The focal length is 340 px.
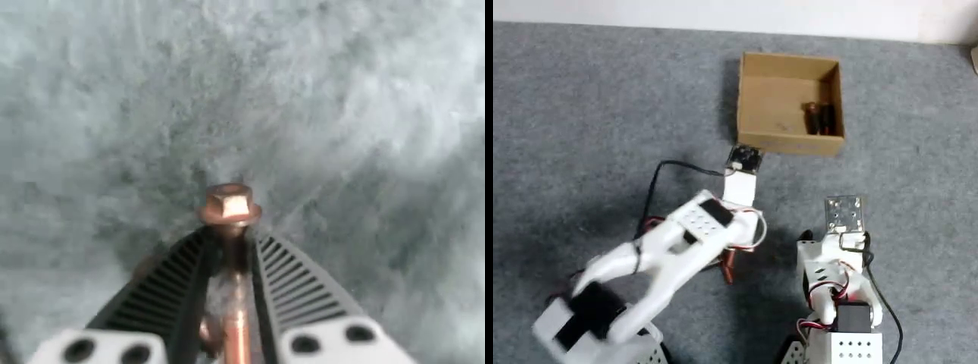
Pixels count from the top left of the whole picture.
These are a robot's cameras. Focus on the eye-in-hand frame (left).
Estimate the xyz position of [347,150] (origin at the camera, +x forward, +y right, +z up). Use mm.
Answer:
(132, 41, 12)

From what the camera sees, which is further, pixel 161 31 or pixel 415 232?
pixel 415 232

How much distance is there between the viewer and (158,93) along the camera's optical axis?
0.400 ft

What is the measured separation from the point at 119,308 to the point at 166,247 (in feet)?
0.15

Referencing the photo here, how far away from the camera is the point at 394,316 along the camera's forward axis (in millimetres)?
146

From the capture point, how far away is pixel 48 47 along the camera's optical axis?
0.12m

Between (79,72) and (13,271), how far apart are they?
0.08 metres

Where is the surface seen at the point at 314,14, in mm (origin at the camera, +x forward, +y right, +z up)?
(121, 26, 59)

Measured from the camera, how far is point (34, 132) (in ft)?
0.40

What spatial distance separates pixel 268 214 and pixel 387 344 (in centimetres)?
6.8

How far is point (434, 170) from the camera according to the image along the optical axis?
0.446 feet

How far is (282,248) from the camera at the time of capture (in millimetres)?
114

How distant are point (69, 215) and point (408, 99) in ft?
0.44

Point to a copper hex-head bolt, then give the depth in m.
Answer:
(229, 207), 0.115 m

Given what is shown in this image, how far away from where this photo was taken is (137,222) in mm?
130

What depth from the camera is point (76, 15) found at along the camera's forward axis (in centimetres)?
11.5
